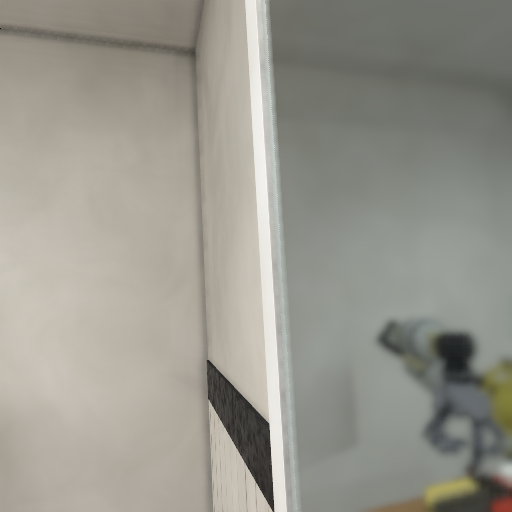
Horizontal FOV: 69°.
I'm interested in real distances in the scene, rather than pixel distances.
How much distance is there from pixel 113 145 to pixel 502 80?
1.64 metres

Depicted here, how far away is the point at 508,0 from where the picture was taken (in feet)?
0.63

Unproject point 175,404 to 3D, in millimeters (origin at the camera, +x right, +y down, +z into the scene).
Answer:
(-337, 622, 1553)

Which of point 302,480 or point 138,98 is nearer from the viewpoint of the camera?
point 302,480

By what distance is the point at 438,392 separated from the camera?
0.25 meters

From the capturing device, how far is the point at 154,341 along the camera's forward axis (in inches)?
61.37

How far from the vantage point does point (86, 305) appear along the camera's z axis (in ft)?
4.93

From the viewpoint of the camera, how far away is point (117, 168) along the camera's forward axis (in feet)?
5.24

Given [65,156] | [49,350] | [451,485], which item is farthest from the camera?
[65,156]

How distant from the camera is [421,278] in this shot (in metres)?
0.26

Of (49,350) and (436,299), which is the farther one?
(49,350)

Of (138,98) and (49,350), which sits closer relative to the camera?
(49,350)

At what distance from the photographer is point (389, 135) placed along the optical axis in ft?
0.95

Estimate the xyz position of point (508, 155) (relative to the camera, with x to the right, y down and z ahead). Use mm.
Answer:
(133, -53, 195)

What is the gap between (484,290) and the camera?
212 millimetres

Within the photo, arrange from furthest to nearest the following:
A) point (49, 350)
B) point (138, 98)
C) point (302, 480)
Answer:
point (138, 98)
point (49, 350)
point (302, 480)

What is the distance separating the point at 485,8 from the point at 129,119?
165.1cm

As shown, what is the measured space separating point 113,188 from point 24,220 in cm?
36.2

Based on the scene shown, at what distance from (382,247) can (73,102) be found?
167.9cm

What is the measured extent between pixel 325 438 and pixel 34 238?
1461 mm

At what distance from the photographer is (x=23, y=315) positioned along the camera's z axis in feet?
4.72

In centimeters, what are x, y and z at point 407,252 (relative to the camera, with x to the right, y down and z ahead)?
(11.2, -0.3, 27.4)

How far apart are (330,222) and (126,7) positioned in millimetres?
1546
